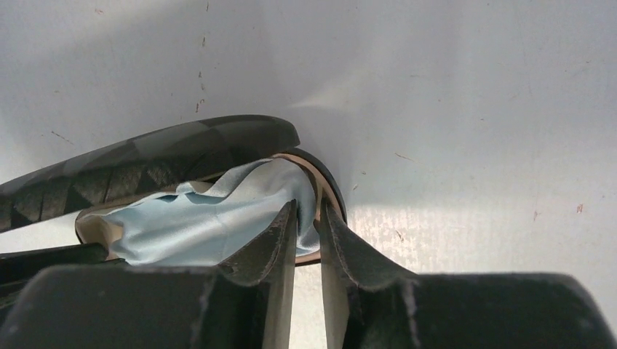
(1) The gripper must shift which way to line up with the light blue cloth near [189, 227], left or right?
Solution: Measured against the claw, the light blue cloth lies left.
(2) The light blue cloth — depth?
Solution: Seen from the camera, the light blue cloth lies at a depth of 169 millimetres.
